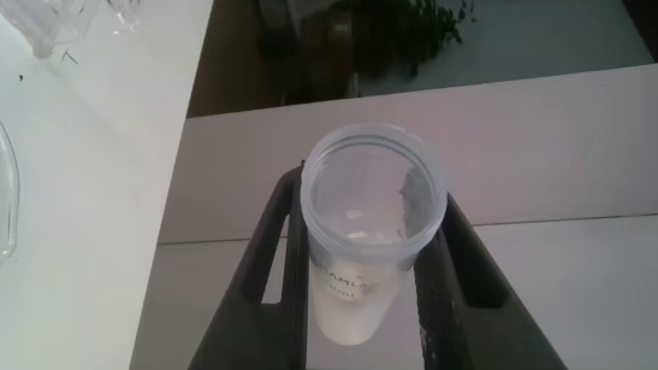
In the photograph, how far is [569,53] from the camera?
328.6 centimetres

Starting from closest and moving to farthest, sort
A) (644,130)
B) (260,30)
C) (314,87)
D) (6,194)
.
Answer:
(6,194) → (644,130) → (260,30) → (314,87)

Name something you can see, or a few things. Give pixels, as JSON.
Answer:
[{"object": "tube", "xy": [354, 298]}]

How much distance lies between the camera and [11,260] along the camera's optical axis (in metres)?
0.221

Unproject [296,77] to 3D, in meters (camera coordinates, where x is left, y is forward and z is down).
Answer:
(0.293, 3.547, -0.959)

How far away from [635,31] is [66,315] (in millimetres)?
4221

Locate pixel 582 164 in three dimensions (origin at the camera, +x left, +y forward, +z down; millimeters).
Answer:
(-687, 1058, -55)

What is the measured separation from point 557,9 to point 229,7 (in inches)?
112.97

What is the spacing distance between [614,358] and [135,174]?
3.746 feet

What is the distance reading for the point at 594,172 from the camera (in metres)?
1.056

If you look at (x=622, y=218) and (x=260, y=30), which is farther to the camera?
(x=260, y=30)

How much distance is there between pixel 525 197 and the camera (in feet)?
3.584

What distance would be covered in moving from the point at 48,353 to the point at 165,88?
26.4 cm

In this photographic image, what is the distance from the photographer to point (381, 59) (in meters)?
3.816

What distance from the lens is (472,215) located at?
3.690 feet

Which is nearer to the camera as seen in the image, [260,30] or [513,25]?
[260,30]

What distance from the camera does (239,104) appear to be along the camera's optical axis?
112.26 inches

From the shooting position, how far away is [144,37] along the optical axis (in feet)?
1.239
